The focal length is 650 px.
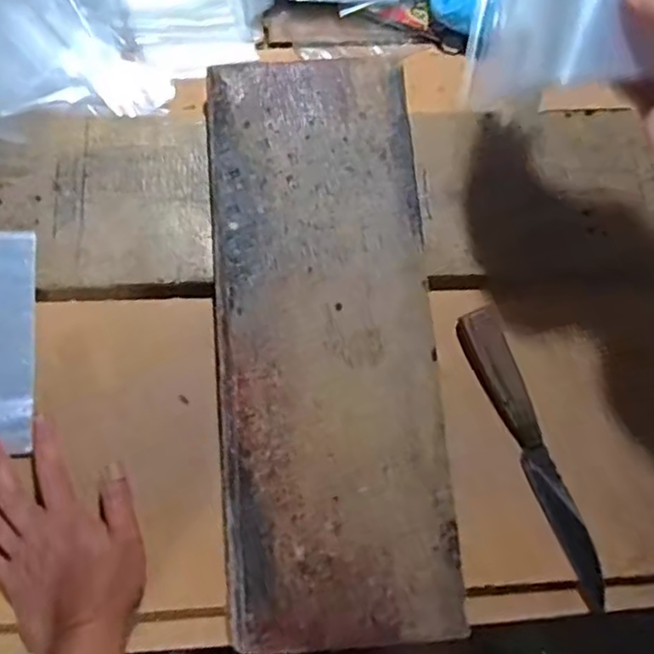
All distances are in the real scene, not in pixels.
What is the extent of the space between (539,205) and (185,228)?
337 millimetres

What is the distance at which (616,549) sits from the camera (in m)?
0.623

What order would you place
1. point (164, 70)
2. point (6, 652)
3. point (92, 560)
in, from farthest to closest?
1. point (164, 70)
2. point (6, 652)
3. point (92, 560)

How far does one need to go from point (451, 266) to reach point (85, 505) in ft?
1.199

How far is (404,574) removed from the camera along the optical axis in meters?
0.554

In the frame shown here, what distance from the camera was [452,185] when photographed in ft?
2.072

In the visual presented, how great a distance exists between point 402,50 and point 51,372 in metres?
0.467

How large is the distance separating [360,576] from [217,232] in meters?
0.295

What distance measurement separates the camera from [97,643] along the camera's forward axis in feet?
1.515

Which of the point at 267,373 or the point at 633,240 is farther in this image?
the point at 633,240

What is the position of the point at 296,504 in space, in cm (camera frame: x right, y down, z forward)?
(-2.8, 13.4, 53.9)

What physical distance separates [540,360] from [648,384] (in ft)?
0.286

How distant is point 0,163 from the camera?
548mm

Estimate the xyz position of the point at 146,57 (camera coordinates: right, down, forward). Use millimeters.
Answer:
(-181, -270, 598)

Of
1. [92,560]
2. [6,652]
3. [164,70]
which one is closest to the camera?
[92,560]

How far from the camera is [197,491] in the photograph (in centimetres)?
56.6

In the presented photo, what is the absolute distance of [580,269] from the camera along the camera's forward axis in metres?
0.636

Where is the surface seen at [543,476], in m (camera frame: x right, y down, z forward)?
(0.175, 0.118, 0.598)

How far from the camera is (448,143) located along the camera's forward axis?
24.67 inches

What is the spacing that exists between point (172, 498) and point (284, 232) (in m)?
0.242

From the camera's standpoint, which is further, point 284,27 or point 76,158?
point 284,27

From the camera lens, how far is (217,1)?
62.1 centimetres

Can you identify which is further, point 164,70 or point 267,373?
point 164,70
